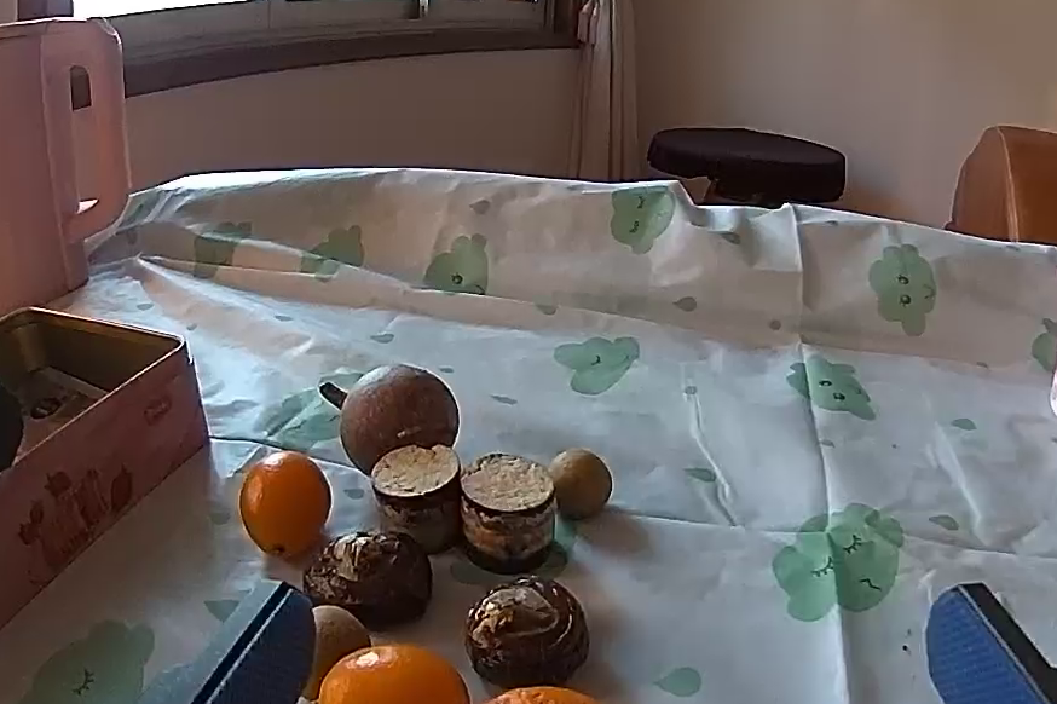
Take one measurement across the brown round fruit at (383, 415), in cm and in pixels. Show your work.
Real size ≈ 4.6 cm
Edge pixels: (339, 431), (452, 392)
Apparent size = √((452 − 339)² + (431 − 392)²) = 120 px
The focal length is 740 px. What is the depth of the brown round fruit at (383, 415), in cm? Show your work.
Distance = focal length × real size / apparent size = 740 × 4.6 / 120 = 28.4 cm
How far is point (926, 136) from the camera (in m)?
2.22
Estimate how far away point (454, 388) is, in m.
0.36
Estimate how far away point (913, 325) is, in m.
0.43
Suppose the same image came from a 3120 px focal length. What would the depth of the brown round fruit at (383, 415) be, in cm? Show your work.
Distance = focal length × real size / apparent size = 3120 × 4.6 / 120 = 119.6 cm
